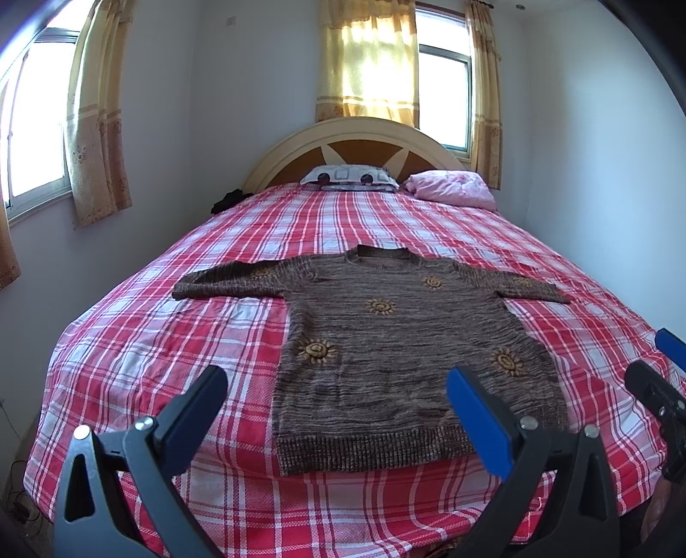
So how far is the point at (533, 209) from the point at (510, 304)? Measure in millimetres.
Estimated: 2206 mm.
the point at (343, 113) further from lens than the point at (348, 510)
yes
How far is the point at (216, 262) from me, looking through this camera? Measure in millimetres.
Roughly 632 mm.
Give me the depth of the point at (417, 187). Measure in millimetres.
Its depth is about 1481 mm.
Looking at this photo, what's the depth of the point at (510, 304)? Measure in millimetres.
I'd say 451 mm.
